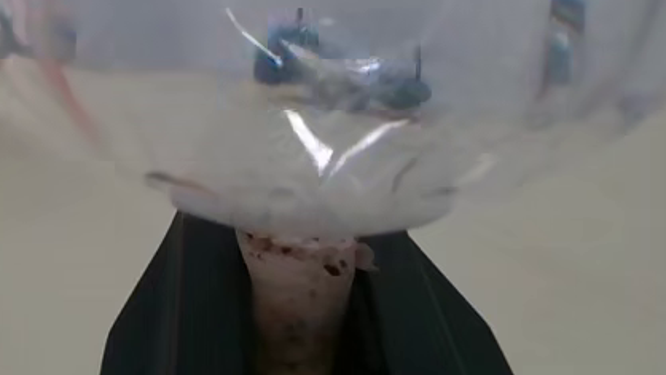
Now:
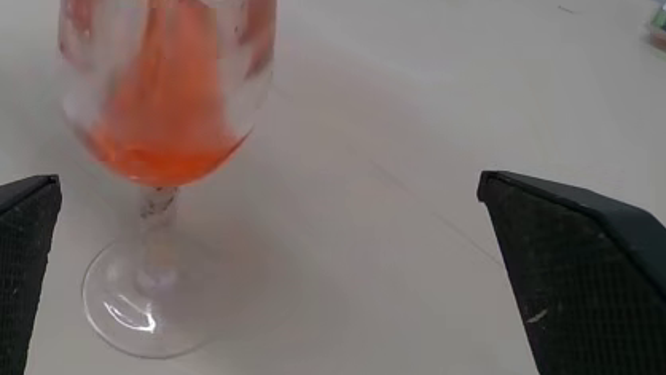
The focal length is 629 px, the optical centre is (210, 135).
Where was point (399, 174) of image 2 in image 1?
[606, 264]
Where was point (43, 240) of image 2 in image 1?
on the gripper
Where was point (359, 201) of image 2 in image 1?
[582, 323]
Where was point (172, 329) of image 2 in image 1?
out of view
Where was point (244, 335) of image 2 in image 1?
out of view
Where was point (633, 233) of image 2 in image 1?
on the gripper
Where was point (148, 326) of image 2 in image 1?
out of view
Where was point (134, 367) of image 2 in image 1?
out of view
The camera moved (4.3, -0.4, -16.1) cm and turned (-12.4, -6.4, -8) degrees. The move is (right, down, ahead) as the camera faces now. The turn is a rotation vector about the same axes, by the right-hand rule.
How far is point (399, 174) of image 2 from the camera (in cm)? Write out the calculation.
Same point in image 1: (606, 264)
Lens distortion: small
With the camera's turn undone = (606, 264) rotated by (12.4, 6.4, 8) degrees = (683, 192)
Parallax in x = 683 − 399 = 284 px
Pixels from centre = 683 − 210 = 473 px
Depth = (focal length × move right − pixels from centre × move ahead) ÷ parallax = (629 × 4.3 − 473 × (-16.1)) ÷ 284 = (2704.7 − (-7615.3)) ÷ 284 = 10320 ÷ 284 = 36.3 cm
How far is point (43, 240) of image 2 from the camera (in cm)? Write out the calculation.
Same point in image 1: it moves with the camera, so can't triangulate
Depth by eye ≈ 9.6 cm
